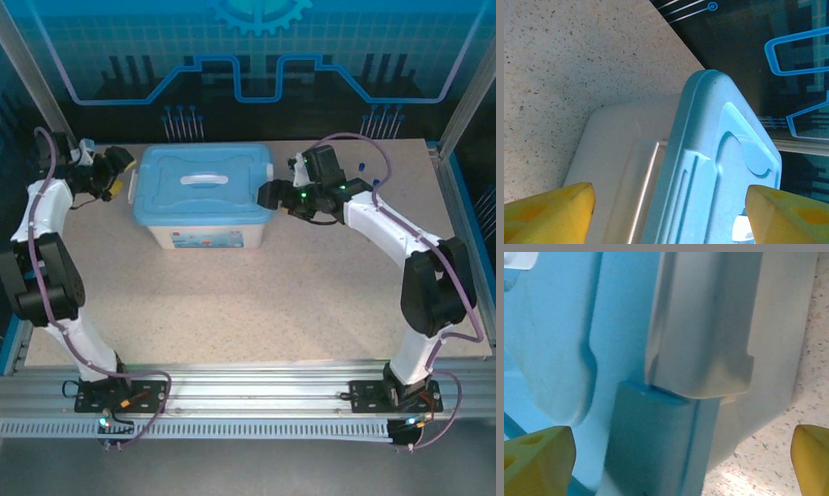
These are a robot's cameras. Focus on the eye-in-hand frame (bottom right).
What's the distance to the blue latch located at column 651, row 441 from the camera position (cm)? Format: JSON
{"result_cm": 8.1}

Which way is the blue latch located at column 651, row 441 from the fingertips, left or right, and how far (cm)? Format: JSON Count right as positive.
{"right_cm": -0.9}

